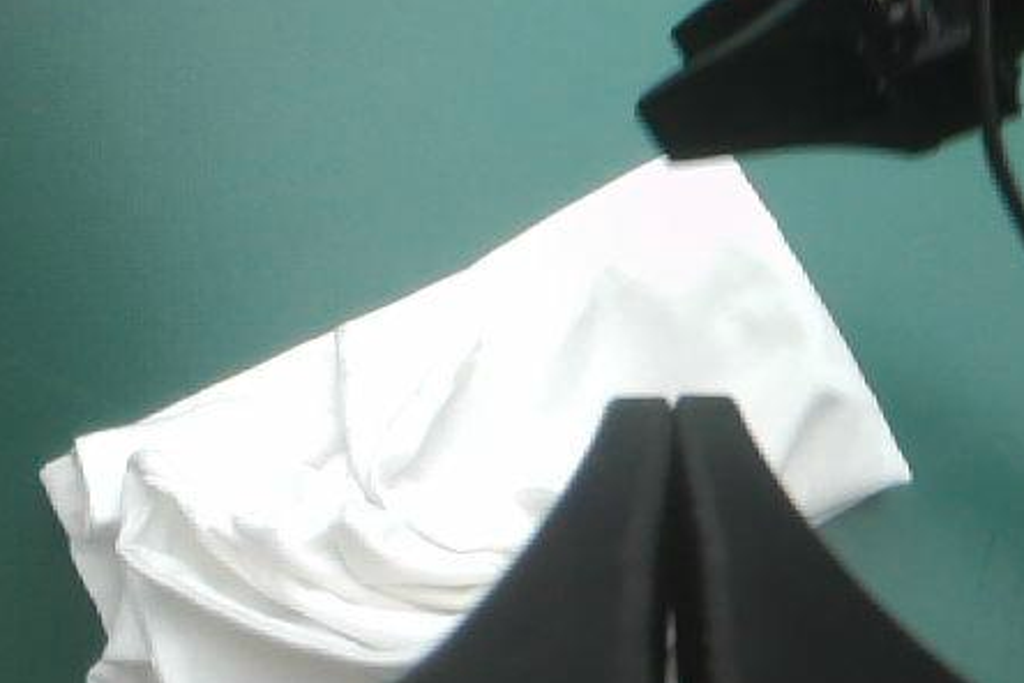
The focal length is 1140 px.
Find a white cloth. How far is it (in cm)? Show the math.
Location: (296, 527)
Edges: (106, 629), (820, 303)
Size in pixels = √((820 − 106)² + (629 − 303)²) = 785 px
Actual size ≈ 27.8 cm
Distance = focal length × actual size ÷ size in pixels = 1140 × 27.8 ÷ 785 = 40.4 cm
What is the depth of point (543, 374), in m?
0.43
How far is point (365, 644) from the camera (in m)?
0.38
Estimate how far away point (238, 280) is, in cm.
44.0
